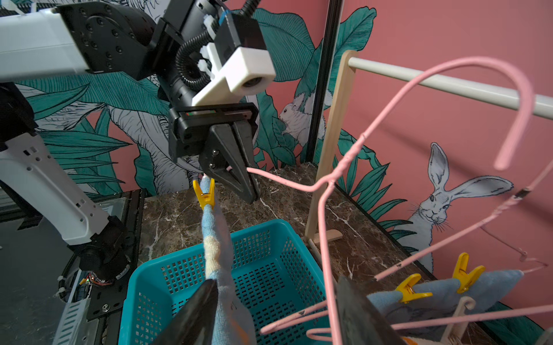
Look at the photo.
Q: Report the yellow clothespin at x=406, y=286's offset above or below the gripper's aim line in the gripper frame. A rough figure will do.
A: Down: 0.13 metres.
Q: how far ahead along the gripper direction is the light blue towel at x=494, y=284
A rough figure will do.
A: 0.11 metres.
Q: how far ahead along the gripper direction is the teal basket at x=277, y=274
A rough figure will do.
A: 0.27 metres.
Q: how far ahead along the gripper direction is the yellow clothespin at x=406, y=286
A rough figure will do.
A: 0.10 metres.
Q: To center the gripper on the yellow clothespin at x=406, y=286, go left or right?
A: Right.
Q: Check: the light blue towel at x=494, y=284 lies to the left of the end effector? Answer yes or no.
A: No.
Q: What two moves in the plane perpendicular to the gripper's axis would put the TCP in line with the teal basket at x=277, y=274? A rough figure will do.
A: Right: 0.01 metres / down: 0.34 metres.
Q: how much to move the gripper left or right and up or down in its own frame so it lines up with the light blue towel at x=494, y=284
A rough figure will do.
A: Right: 0.29 metres / down: 0.14 metres.
